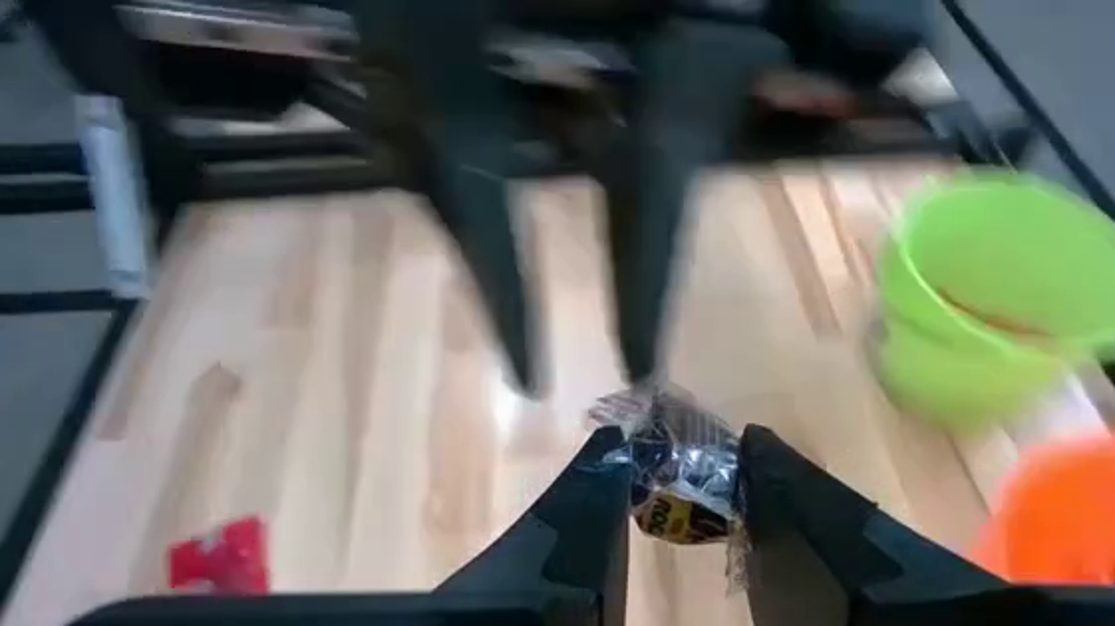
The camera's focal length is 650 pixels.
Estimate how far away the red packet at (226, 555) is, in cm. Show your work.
True size ≈ 5.7 cm
Edge pixels: (169, 555), (265, 555)
Size in the image = 265 - 169 = 96 px
Distance = focal length * true size / size in the image = 650 * 5.7 / 96 = 38.6 cm
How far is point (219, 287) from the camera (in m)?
0.518
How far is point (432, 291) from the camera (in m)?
0.518
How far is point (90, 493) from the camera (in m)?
0.409
